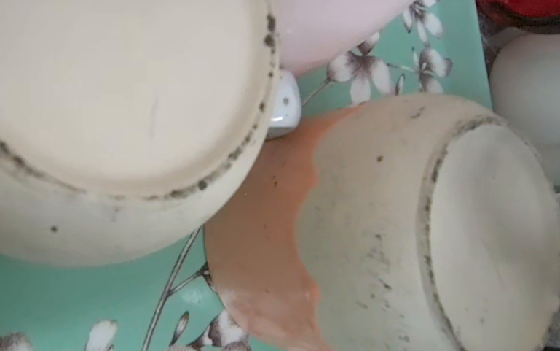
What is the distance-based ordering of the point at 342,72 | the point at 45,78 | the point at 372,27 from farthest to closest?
1. the point at 342,72
2. the point at 372,27
3. the point at 45,78

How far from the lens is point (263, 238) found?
169mm

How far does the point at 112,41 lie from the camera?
0.273 feet

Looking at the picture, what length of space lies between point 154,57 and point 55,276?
104 mm

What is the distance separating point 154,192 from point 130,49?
0.025 m

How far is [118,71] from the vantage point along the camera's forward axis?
0.084m

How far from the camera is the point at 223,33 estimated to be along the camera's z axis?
98 millimetres

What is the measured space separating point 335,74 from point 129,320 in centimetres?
14.7

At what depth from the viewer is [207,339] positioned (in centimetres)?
19.4

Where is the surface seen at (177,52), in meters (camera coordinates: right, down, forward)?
(-0.020, -0.022, 0.091)

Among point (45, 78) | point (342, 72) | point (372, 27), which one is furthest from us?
point (342, 72)

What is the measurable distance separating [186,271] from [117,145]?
115 millimetres

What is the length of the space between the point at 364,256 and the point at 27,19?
4.03 inches

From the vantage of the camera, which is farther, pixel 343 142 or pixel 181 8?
pixel 343 142

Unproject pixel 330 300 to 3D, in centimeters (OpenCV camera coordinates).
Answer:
(1.4, 3.4, 15.1)

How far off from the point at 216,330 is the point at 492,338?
0.098 meters

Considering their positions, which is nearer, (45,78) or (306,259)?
(45,78)

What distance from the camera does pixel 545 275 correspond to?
0.167m

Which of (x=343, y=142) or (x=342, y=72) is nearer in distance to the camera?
(x=343, y=142)

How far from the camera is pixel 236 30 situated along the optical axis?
0.326ft

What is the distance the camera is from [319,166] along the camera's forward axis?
15.4cm

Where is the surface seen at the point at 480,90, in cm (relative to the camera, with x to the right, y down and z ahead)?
(11.4, -4.8, 30.5)

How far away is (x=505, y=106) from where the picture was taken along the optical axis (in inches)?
12.72
